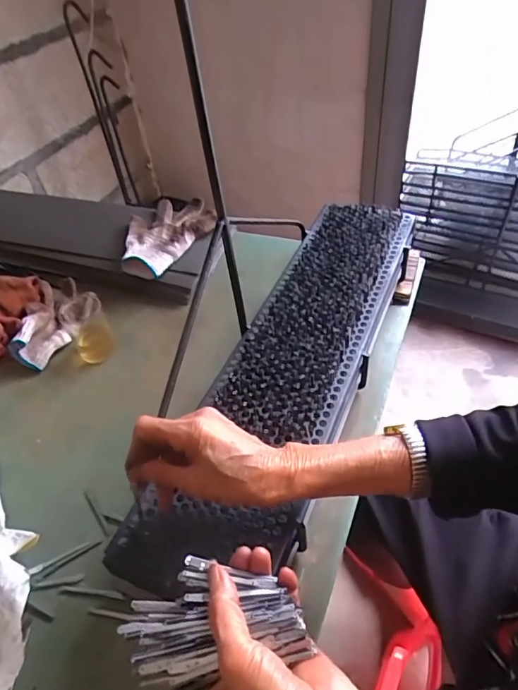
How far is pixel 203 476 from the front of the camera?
0.362 m

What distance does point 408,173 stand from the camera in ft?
4.969

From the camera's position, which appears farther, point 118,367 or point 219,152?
point 219,152

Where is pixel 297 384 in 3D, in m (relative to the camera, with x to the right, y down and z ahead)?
(0.041, 0.042, 0.500)

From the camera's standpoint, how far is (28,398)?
0.639 metres

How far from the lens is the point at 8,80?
1150mm

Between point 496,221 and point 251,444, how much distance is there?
1377mm

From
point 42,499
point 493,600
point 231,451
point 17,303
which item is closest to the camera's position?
point 231,451

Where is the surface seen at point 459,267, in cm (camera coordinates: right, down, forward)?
(68.2, -26.6, 159.4)

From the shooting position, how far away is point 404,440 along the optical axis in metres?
0.387

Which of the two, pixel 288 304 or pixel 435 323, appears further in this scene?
pixel 435 323

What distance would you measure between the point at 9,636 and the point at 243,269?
569mm

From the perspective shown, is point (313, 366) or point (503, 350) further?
point (503, 350)

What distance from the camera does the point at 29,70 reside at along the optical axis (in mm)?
1164

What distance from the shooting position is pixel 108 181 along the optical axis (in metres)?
1.591

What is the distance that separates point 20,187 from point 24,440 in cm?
97.3

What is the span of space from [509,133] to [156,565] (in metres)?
1.456

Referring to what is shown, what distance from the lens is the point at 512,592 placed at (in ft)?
1.501

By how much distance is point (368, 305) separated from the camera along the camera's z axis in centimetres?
59.2

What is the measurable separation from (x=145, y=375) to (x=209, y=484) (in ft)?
1.066

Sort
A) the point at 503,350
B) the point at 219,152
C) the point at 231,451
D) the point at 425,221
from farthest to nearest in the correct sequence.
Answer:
the point at 219,152, the point at 425,221, the point at 503,350, the point at 231,451

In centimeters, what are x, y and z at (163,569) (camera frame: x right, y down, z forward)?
(-8.3, 19.4, 40.4)

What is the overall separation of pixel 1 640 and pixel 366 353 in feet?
1.461
